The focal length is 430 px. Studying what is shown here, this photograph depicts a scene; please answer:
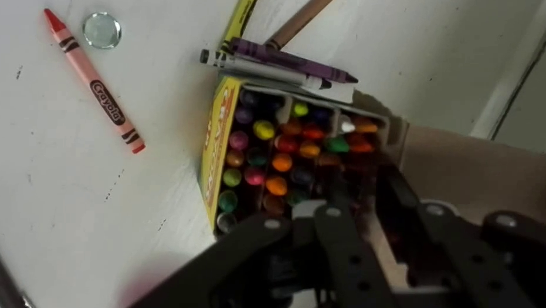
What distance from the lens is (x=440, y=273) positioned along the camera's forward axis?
0.340 ft

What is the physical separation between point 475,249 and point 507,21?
268mm

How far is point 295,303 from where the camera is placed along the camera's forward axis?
32.4 centimetres

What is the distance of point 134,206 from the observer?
274 mm

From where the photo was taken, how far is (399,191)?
0.452 ft

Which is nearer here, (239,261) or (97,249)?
(239,261)

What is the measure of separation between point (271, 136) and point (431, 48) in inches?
6.75

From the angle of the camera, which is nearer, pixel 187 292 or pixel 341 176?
pixel 187 292

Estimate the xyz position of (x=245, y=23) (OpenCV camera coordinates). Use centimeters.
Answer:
(-1.6, -7.8, 25.5)

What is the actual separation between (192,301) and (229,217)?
0.355 ft

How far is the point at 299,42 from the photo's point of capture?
27.2 cm

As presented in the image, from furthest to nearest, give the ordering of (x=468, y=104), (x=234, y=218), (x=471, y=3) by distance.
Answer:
(x=468, y=104)
(x=471, y=3)
(x=234, y=218)

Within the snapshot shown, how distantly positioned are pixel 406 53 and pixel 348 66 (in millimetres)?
45

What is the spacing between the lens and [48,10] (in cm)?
23.2

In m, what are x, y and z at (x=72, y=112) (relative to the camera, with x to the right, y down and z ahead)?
(-0.115, -0.024, 0.250)

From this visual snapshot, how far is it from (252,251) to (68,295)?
22.1 centimetres

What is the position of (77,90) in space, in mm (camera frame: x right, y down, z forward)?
(-111, -36, 248)

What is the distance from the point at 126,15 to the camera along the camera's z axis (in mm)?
243

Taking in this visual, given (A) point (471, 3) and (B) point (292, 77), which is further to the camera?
(A) point (471, 3)

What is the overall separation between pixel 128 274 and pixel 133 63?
0.135 metres

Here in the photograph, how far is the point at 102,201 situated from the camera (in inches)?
10.54

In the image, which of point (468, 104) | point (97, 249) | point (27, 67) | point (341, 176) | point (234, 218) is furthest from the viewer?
point (468, 104)

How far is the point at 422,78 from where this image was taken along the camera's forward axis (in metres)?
0.301
